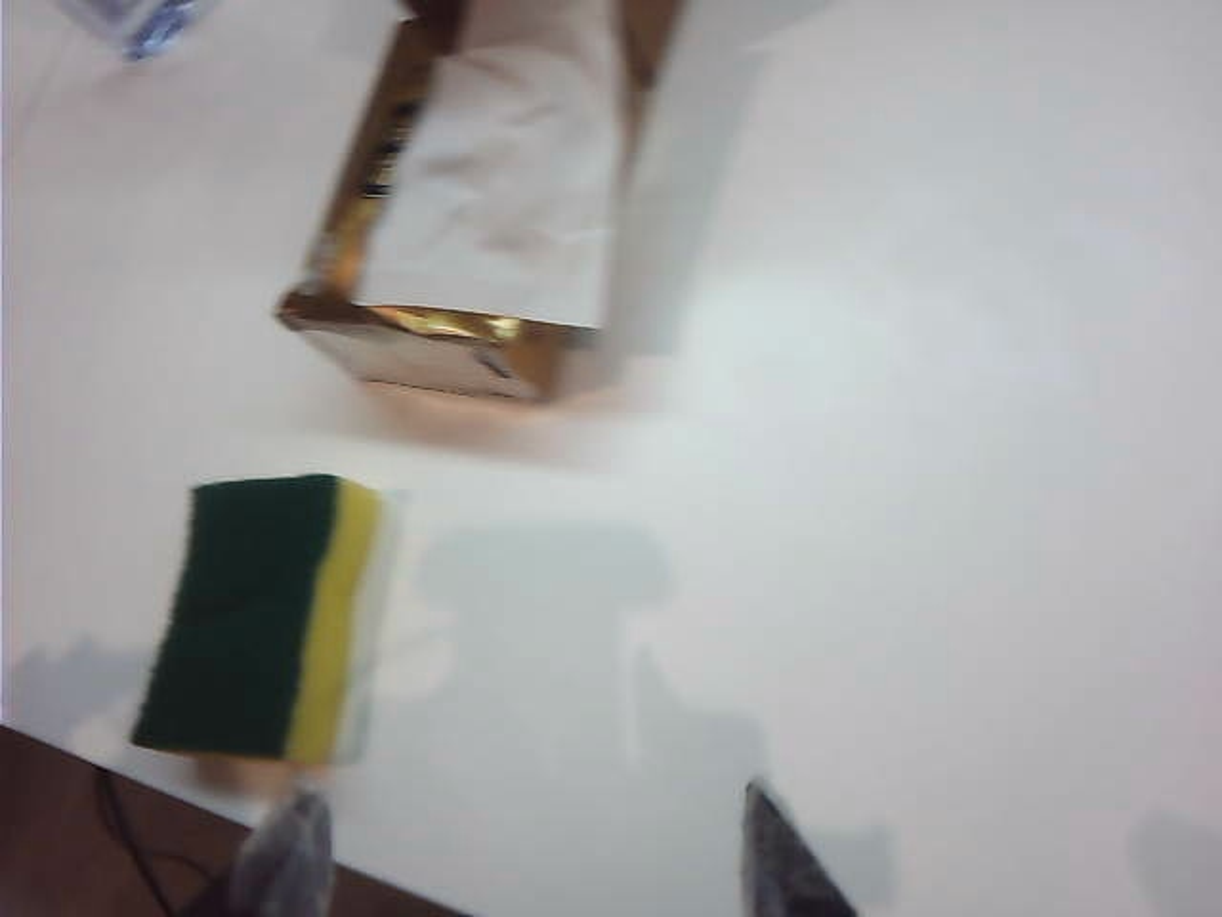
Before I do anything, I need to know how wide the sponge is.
0.071m
